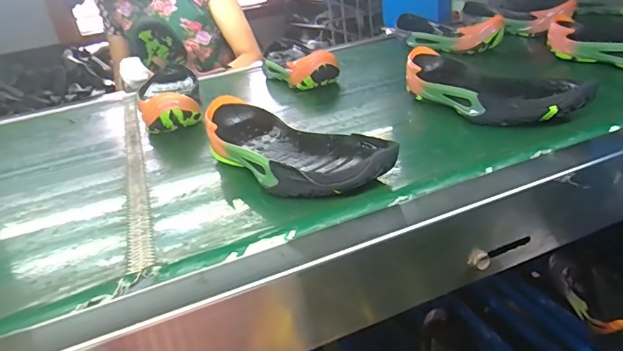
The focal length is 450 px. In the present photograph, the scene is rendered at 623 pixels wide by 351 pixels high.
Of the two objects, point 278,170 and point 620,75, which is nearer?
point 278,170

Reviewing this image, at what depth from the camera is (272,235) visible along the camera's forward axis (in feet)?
1.20

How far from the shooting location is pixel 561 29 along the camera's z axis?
2.328 feet

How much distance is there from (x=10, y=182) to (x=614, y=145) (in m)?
0.67

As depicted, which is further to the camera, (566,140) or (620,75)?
(620,75)

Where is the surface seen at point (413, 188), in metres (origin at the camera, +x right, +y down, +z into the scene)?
(0.091, 0.012, 0.405)

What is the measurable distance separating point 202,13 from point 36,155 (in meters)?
0.72

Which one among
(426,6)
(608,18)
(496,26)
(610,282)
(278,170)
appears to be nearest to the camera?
(278,170)

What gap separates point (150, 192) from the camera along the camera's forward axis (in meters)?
0.48

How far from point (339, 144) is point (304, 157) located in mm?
38

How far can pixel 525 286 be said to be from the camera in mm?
889

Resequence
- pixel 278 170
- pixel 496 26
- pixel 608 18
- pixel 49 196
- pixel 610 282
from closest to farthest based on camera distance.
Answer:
pixel 278 170
pixel 49 196
pixel 610 282
pixel 496 26
pixel 608 18

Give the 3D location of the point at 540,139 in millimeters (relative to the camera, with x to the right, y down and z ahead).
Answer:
(232, -37, 461)

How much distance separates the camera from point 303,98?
2.395 ft

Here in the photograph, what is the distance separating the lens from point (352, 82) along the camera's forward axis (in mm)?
770

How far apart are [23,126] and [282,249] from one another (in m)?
0.66

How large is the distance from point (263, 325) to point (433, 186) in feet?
1.31

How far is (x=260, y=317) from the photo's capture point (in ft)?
2.23

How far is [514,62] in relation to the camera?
0.84 meters

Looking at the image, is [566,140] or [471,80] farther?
[471,80]

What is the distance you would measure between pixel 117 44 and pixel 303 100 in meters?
0.86

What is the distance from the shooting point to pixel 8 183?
1.806 ft

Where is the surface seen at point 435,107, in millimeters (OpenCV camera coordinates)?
(161, -88, 591)
